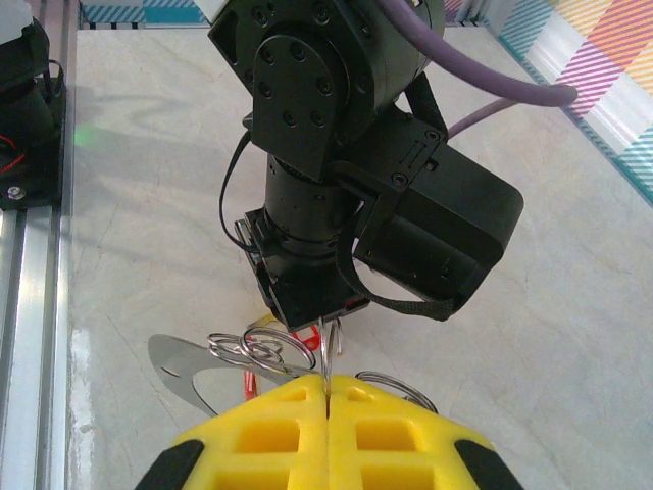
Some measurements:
The surface at (x=33, y=258) and the surface at (x=346, y=219): which of them is farther from the lens? Answer: The surface at (x=33, y=258).
The surface at (x=506, y=41) and the surface at (x=93, y=199): which of them is farther from the lens? Answer: The surface at (x=506, y=41).
The surface at (x=520, y=341) and the surface at (x=504, y=117): which of them is farther from the lens? Answer: The surface at (x=504, y=117).
Find the distance between the surface at (x=556, y=278) and the camera. Measure in m. Answer: 0.445 meters.
Estimate the true distance between the surface at (x=504, y=117) and the surface at (x=520, y=341). Measure in m. Answer: 0.369 meters.
